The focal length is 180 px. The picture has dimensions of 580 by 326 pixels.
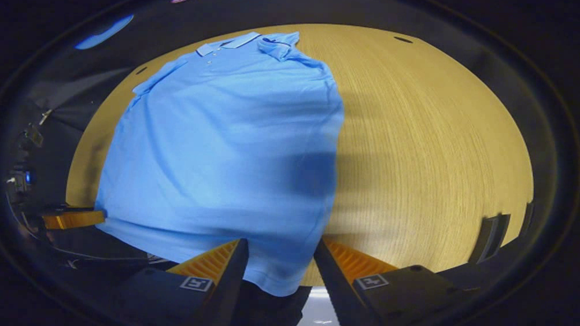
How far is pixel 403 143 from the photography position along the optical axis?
0.176m

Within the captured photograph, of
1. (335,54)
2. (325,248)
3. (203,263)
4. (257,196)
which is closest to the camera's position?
(203,263)

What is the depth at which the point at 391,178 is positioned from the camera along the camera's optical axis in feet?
0.549

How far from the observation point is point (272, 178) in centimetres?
18.1

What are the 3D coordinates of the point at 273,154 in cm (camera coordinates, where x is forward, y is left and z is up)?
(19.0, 1.8, 1.0)

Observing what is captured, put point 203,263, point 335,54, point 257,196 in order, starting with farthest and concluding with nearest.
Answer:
point 335,54, point 257,196, point 203,263

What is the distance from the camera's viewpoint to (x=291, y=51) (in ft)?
0.823

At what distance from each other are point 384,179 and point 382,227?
5.8cm

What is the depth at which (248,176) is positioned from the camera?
18.3cm

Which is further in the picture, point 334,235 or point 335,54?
point 335,54

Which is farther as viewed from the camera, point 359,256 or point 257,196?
point 257,196

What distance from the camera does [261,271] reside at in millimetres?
150

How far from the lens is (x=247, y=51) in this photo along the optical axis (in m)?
0.275

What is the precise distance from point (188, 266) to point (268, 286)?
4.36 inches

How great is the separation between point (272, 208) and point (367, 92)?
0.700ft

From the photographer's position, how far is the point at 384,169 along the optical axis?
17.1 cm

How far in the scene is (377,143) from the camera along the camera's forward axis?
0.181 m

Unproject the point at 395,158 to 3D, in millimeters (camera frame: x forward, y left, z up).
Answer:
(173, -121, 10)

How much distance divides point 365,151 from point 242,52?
0.320 metres

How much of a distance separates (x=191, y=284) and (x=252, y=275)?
119 mm

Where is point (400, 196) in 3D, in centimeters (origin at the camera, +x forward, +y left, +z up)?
(16.0, -12.3, -3.7)

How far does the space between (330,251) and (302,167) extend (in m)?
0.100
